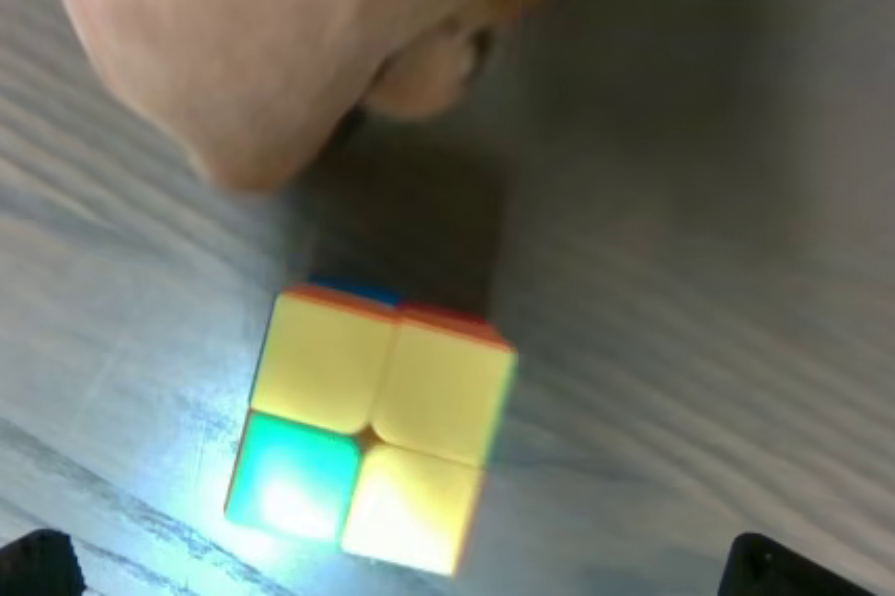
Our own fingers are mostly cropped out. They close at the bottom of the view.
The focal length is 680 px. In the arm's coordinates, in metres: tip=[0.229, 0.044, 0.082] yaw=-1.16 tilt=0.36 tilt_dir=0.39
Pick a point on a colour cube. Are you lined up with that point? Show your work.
Colour cube: pixel (387, 371)
Where the gripper would land: (384, 477)
Error right in the image ≈ 0.001 m
Error up in the image ≈ 0.022 m
Image right, in the arm's axes = (cos(yaw), sin(yaw)) = (cos(-1.16), sin(-1.16)) = (0.399, -0.917)
Image up, in the arm's axes = (-sin(yaw), cos(yaw)) = (0.917, 0.399)
Move = error right × image right + error up × image up = 0.001 × (0.399, -0.917) + 0.022 × (0.917, 0.399) = (0.021, 0.008) m
Target = tip + move = (0.229, 0.044) + (0.021, 0.008) = (0.250, 0.052) m
Length of the move = √(0.021² + 0.008²) = 0.022 m
Lined up (within 0.02 m)? 0.022 ≥ 0.02, so no
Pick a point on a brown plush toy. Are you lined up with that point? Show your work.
Brown plush toy: pixel (243, 42)
Where the gripper would land: (384, 477)
Error right in the image ≈ -0.023 m
Error up in the image ≈ 0.079 m
Image right, in the arm's axes = (cos(yaw), sin(yaw)) = (cos(-1.16), sin(-1.16)) = (0.399, -0.917)
Image up, in the arm's axes = (-sin(yaw), cos(yaw)) = (0.917, 0.399)
Move = error right × image right + error up × image up = -0.023 × (0.399, -0.917) + 0.079 × (0.917, 0.399) = (0.063, 0.053) m
Target = tip + move = (0.229, 0.044) + (0.063, 0.053) = (0.292, 0.097) m
Length of the move = √(0.063² + 0.053²) = 0.082 m
Lined up (within 0.02 m)? 0.082 ≥ 0.02, so no
